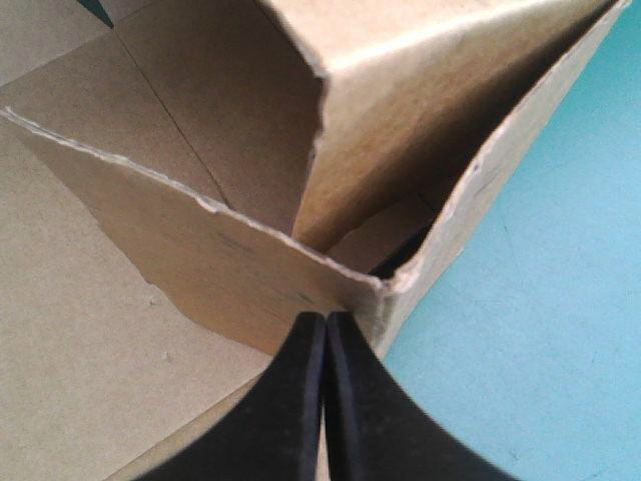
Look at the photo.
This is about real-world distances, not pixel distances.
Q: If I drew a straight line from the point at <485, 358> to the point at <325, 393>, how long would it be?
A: 0.182m
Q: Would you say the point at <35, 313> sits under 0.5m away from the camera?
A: Yes
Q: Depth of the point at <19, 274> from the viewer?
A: 0.268m
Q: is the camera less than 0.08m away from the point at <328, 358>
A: No
